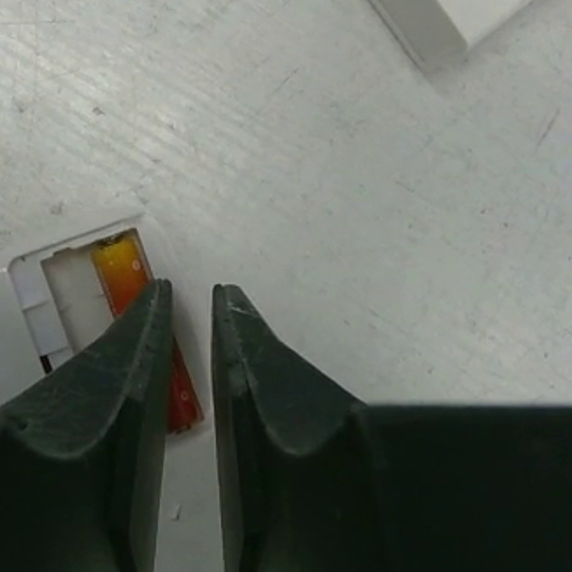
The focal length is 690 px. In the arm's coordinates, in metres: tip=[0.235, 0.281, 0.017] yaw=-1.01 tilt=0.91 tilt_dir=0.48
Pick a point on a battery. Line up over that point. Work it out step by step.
Battery: pixel (120, 269)
Spot straight below the gripper: (184, 294)
Error right in the image ≈ -0.015 m
Error up in the image ≈ 0.006 m
Image right, in the arm's axes = (cos(yaw), sin(yaw)) = (cos(-1.01), sin(-1.01)) = (0.532, -0.847)
Image up, in the arm's axes = (-sin(yaw), cos(yaw)) = (0.847, 0.532)
Move = error right · image right + error up · image up = -0.015 · (0.532, -0.847) + 0.006 · (0.847, 0.532) = (-0.003, 0.016) m
New position = tip + move = (0.235, 0.281) + (-0.003, 0.016) = (0.232, 0.297) m
Length of the move = √((-0.003)² + 0.016²) = 0.016 m
Lined up before moving (within 0.02 m)? 0.016 < 0.02, so yes
